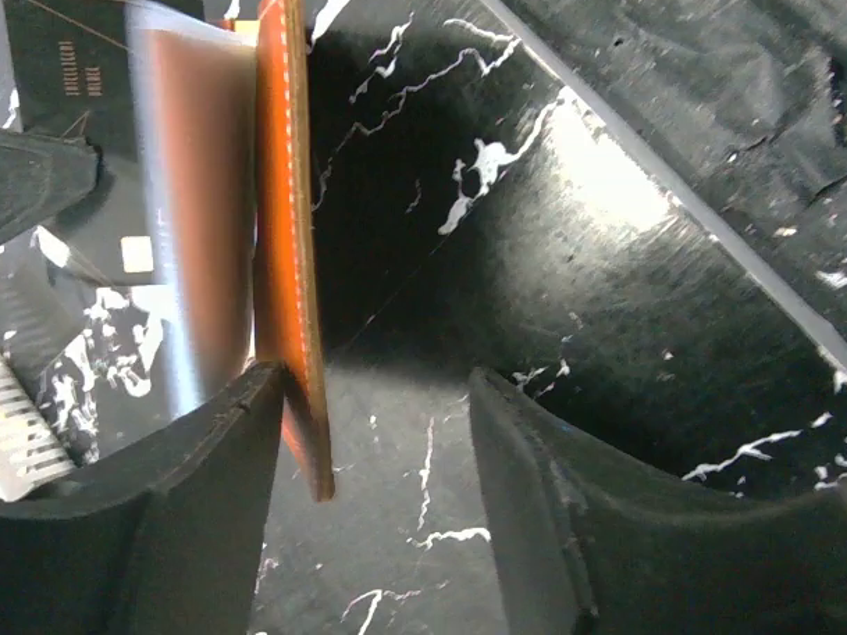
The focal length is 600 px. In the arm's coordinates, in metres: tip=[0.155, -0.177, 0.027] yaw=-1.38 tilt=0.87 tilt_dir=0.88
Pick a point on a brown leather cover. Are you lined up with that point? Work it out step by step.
Brown leather cover: pixel (285, 328)
Where the gripper would land if it went straight down: (374, 378)
Error right in the image ≈ -0.009 m
Error up in the image ≈ 0.016 m
Image right, in the arm's axes = (cos(yaw), sin(yaw)) = (cos(-1.38), sin(-1.38)) = (0.190, -0.982)
Image up, in the arm's axes = (-sin(yaw), cos(yaw)) = (0.982, 0.190)
Move = error right · image right + error up · image up = -0.009 · (0.190, -0.982) + 0.016 · (0.982, 0.190) = (0.014, 0.012) m
Target = tip + move = (0.155, -0.177) + (0.014, 0.012) = (0.169, -0.165) m
Distance to move = √(0.014² + 0.012²) = 0.018 m
Lined up (within 0.02 m)? 0.018 < 0.02, so yes
